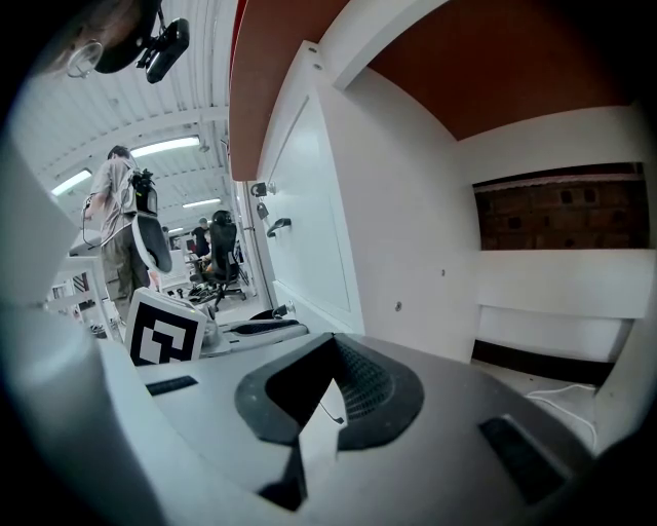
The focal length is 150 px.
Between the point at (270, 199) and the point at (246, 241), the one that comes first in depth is the point at (270, 199).
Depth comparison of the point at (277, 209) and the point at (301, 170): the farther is the point at (277, 209).
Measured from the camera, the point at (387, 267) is 0.110 m away.
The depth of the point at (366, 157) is 0.100 m.
